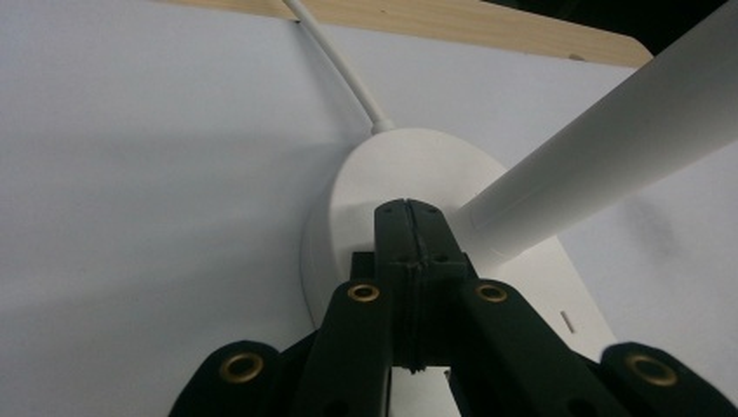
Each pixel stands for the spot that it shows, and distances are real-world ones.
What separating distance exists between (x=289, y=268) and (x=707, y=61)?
0.380 feet

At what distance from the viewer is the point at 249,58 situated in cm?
16.7

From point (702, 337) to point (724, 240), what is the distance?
130 millimetres

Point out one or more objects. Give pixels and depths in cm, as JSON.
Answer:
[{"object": "stem", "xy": [610, 145], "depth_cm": 7.9}]

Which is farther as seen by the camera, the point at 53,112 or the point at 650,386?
the point at 53,112

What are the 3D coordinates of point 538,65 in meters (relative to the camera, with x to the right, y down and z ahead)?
(0.138, -0.115, 0.302)

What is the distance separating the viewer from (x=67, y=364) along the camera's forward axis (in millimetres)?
92

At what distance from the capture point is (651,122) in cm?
7.2

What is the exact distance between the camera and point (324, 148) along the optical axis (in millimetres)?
161

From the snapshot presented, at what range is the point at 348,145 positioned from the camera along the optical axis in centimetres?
16.9

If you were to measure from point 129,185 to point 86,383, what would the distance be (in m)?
0.06

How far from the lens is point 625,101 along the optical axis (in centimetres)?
7.6

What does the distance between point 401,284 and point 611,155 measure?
52mm

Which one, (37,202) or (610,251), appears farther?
(610,251)

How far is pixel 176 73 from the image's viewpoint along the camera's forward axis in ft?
0.48

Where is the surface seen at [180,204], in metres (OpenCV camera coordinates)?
(-0.061, -0.001, 0.123)

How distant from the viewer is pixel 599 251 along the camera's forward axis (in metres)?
0.22

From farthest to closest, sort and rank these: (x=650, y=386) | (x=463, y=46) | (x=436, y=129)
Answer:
(x=463, y=46), (x=436, y=129), (x=650, y=386)
